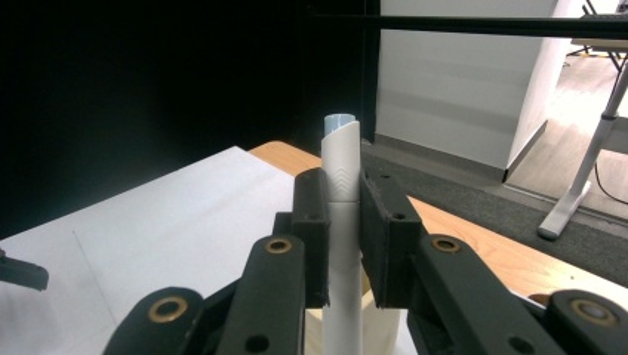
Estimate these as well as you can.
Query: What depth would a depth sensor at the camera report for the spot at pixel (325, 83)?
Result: 1.46 metres.
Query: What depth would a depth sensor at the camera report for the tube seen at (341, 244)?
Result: 0.10 metres.
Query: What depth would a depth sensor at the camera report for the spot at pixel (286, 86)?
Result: 1.40 metres.
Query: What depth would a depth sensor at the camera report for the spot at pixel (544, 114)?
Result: 1.85 metres.
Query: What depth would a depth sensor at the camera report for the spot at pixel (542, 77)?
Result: 1.49 metres.
